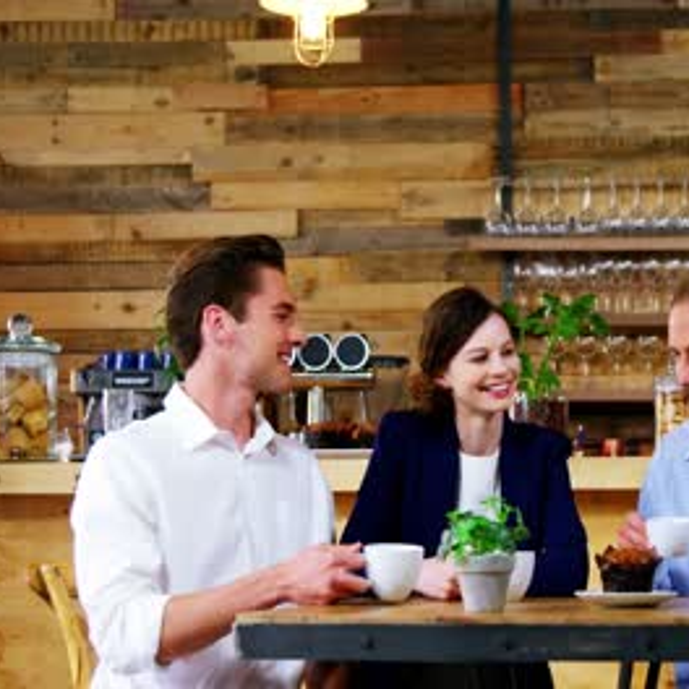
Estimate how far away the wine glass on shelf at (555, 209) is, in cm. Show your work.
Opposite edges: (554, 177), (562, 234)
Real size ≈ 20.4 cm
Size in the image = √((562 − 554)² + (234 − 177)²) = 58 px
Focal length ≈ 1890 px
Depth = focal length × real size / size in the image = 1890 × 20.4 / 58 = 664.8 cm
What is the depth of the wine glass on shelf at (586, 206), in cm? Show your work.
Opposite edges: (586, 176), (586, 234)
Real size ≈ 20.7 cm
Size in the image = 234 − 176 = 58 px
Depth = focal length × real size / size in the image = 1890 × 20.7 / 58 = 674.5 cm
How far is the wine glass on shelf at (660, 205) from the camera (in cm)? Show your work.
Opposite edges: (661, 177), (659, 233)
Real size ≈ 19.9 cm
Size in the image = √((661 − 659)² + (233 − 177)²) = 56 px
Depth = focal length × real size / size in the image = 1890 × 19.9 / 56 = 671.6 cm
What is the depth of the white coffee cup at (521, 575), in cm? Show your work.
Opposite edges: (526, 550), (516, 601)
Real size ≈ 7.3 cm
Size in the image = √((526 − 516)² + (601 − 550)²) = 52 px
Depth = focal length × real size / size in the image = 1890 × 7.3 / 52 = 265.3 cm
